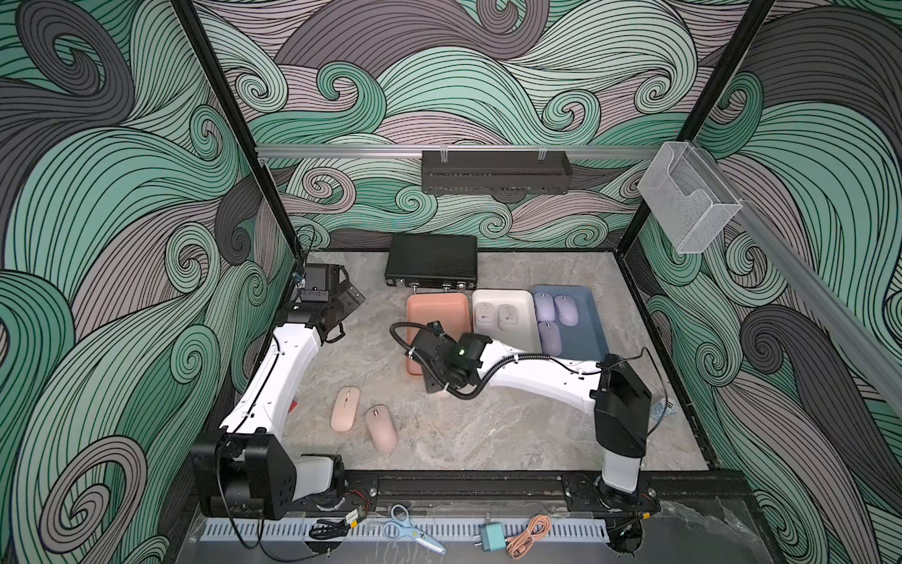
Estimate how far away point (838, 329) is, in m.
0.559
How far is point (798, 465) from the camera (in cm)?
65.5
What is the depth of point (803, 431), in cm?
64.6
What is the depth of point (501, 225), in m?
1.216
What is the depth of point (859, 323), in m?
0.555
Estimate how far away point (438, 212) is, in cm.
116.5
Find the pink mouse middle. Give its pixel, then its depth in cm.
(382, 429), 81.9 cm
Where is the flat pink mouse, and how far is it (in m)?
(344, 413), 0.851 m
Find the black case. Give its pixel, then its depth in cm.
(453, 259), 115.1 cm
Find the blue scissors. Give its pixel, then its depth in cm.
(401, 525), 70.6 cm
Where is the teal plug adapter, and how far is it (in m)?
(493, 536), 0.677 m
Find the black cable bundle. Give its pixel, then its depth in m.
(322, 529), 0.733 m
